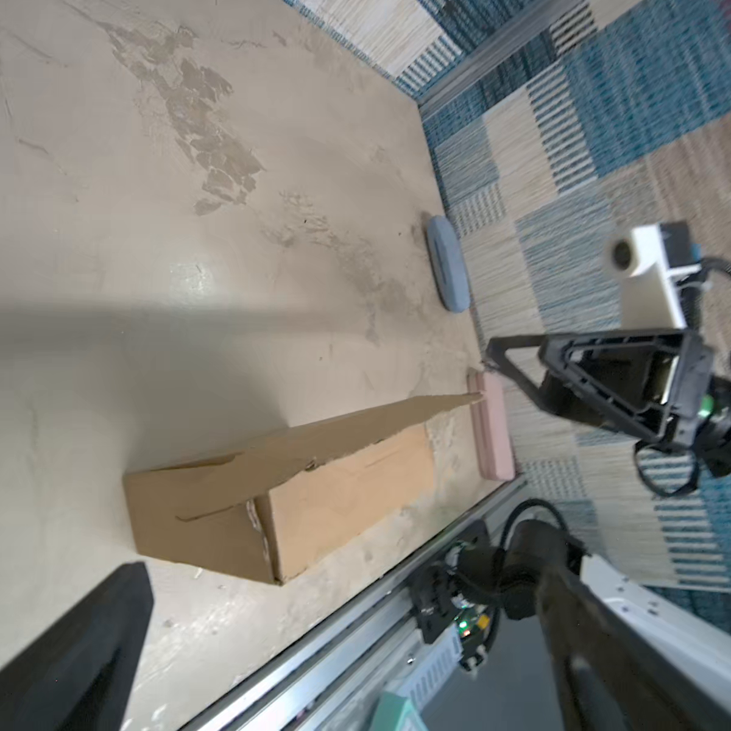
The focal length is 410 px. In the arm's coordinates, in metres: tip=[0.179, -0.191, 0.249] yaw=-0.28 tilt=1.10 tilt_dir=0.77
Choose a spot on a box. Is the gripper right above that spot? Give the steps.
Box: pixel (249, 513)
Where the gripper would land: (64, 567)
Error right in the picture ≈ 0.032 m
Error up in the picture ≈ 0.022 m
Picture right, in the arm's axes = (cos(yaw), sin(yaw)) = (cos(-0.28), sin(-0.28)) = (0.961, -0.276)
Picture up, in the arm's axes = (-sin(yaw), cos(yaw)) = (0.276, 0.961)
Move = error right × picture right + error up × picture up = 0.032 × (0.961, -0.276) + 0.022 × (0.276, 0.961) = (0.037, 0.012) m
New position = tip + move = (0.179, -0.191) + (0.037, 0.012) = (0.216, -0.179) m
Distance to move = √(0.037² + 0.012²) = 0.039 m
Lined up (within 0.02 m)? 0.039 ≥ 0.02, so no
